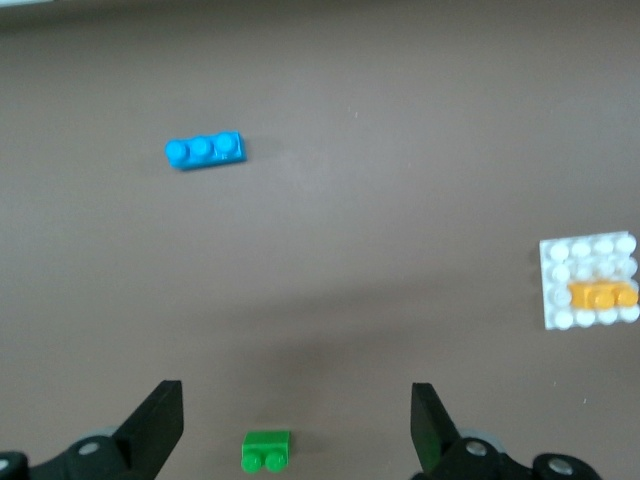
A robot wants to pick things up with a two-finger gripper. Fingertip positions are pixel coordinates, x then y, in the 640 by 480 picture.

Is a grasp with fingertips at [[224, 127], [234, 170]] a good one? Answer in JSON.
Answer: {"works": true}

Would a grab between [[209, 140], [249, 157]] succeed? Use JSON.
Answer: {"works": false, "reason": "finger_hits_object"}

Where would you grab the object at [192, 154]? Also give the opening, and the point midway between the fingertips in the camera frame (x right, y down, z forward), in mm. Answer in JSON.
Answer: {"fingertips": [[206, 133], [212, 171]], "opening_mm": 51, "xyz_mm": [-151, -122, 512]}

